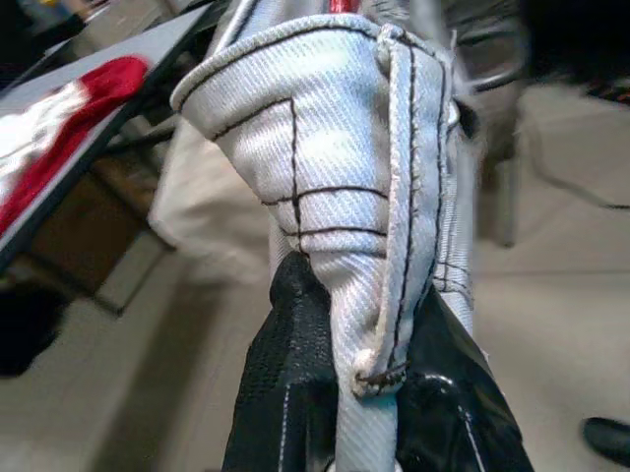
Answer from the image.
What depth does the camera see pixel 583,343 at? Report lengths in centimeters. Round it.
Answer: 82 centimeters
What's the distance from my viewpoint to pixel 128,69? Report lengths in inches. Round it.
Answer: 28 inches
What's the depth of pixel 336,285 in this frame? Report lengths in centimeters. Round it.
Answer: 6 centimeters
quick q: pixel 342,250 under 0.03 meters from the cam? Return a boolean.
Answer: false
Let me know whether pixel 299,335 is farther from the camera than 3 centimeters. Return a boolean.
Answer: true
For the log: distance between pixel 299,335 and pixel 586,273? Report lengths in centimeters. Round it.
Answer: 100 centimeters
